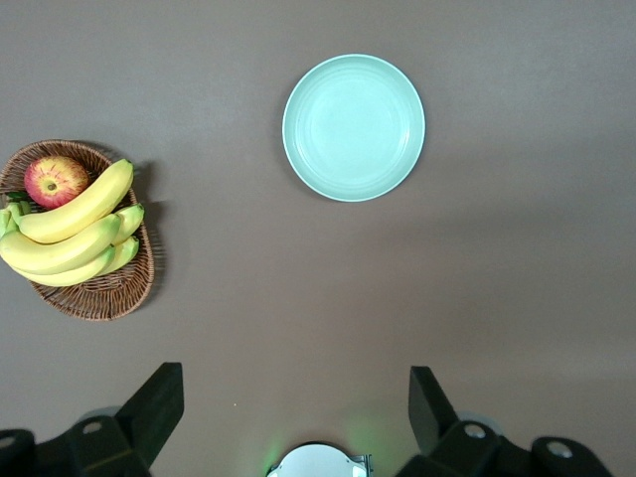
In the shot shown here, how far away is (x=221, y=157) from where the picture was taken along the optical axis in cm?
56.9

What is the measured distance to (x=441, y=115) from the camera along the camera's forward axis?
555 mm

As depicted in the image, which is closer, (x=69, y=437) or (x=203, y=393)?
(x=69, y=437)

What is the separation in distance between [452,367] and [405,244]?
243mm

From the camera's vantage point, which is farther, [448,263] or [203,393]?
[203,393]

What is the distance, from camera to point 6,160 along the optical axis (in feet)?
1.859

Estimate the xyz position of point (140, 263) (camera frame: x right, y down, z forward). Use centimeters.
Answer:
(-27.9, 3.3, 59.3)

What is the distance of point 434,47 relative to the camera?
0.530 metres

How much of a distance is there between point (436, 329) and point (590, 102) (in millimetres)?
411

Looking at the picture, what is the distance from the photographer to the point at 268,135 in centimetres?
56.2

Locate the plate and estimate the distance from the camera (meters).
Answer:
(354,126), 0.555 meters

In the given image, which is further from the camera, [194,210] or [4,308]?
[4,308]

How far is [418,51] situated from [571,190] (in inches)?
12.43

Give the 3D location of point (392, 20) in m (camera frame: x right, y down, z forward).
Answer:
(0.096, -0.303, 0.520)

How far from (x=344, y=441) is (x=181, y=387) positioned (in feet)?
2.146

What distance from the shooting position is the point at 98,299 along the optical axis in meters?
0.612

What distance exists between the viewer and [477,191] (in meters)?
0.586

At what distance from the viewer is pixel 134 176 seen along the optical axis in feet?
1.889
